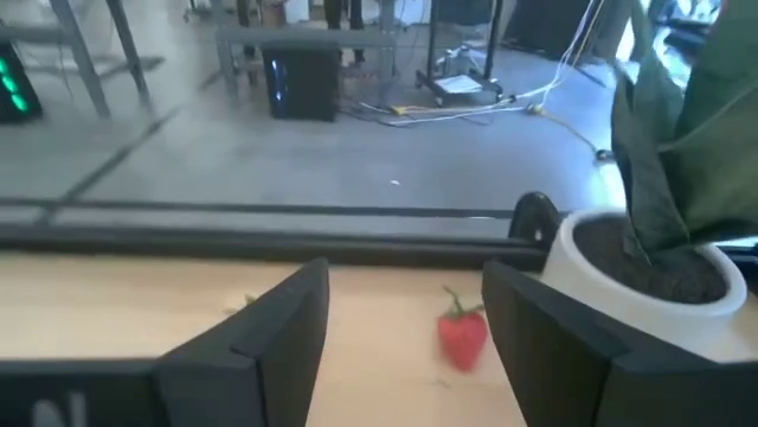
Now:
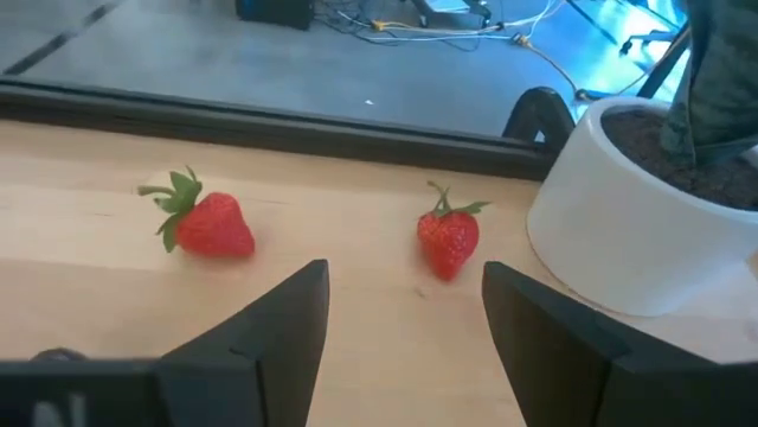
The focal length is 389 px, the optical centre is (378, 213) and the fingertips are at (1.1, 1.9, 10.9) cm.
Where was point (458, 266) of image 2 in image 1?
[474, 358]
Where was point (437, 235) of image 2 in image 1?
[453, 334]
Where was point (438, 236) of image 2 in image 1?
[454, 335]
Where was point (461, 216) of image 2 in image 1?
[471, 316]
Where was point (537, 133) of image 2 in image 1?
[535, 231]
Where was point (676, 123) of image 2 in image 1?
[630, 234]
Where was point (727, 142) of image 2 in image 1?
[670, 249]
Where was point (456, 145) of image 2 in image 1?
[467, 250]
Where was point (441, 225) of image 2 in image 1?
[455, 326]
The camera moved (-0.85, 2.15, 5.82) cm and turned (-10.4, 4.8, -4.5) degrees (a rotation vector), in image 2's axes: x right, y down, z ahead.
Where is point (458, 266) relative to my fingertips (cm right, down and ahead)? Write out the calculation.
Same point in image 1: (474, 358)
Lens distortion: small
Corrected for the turn = (474, 358) rotated by (10.4, -4.8, 4.5) degrees = (428, 286)
Disparity in x = 428 - 458 = -30 px
Pixels from centre = 428 - 378 = 50 px
Depth = (focal length × move right - pixels from centre × move ahead) / disparity = (389 × (-0.85) - 50 × 5.82) / (-30) = (-330.65 - 291) / (-30) = -621.65 / (-30) = 20.7 cm
Right of the camera = (x - centre x) × depth / focal length = (458 - 378) × 20.7 / 389 = 4.3 cm
Down from the camera = (y - centre y) × depth / focal length = (266 - 213) × 20.7 / 389 = 2.8 cm
Offset = (right, down, depth) - fingertips = (4.3, 2.8, 20.7) - (1.1, 1.9, 10.9) = (3.2, 0.9, 9.8) cm
Between the fingers? no
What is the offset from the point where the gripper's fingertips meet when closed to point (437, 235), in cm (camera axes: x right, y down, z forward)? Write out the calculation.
Same point in image 1: (453, 334)
Lens distortion: small
Corrected for the turn = (453, 334) rotated by (10.4, -4.8, 4.5) degrees = (411, 263)
Disparity in y = 263 - 235 = 28 px
Pixels from centre = 263 - 213 = 50 px
Depth = (focal length × move down - pixels from centre × move ahead) / disparity = (389 × 2.15 - 50 × 5.82) / 28 = (836.35 - 291) / 28 = 545.35 / 28 = 19.5 cm
Right of the camera = (x - centre x) × depth / focal length = (437 - 378) × 19.5 / 389 = 3.0 cm
Down from the camera = (y - centre y) × depth / focal length = (235 - 213) × 19.5 / 389 = 1.1 cm
Offset = (right, down, depth) - fingertips = (3.0, 1.1, 19.5) - (1.1, 1.9, 10.9) = (1.9, -0.8, 8.6) cm
Between the fingers? no
